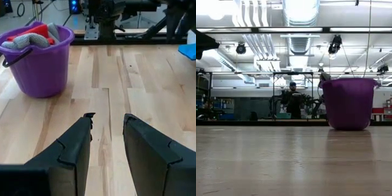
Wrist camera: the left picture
(1) am i left of the grey cloth at (x=19, y=40)
True or false?
Solution: False.
(2) how far till the fingertips are even with the grey cloth at (x=19, y=40)
(Unit: mm)
Solution: 257 millimetres in the pointing direction.
(3) In the wrist image, what vertical offset does the grey cloth at (x=19, y=40) have from the end effector's pointing axis in mm?
Solution: Should be 15 millimetres up.
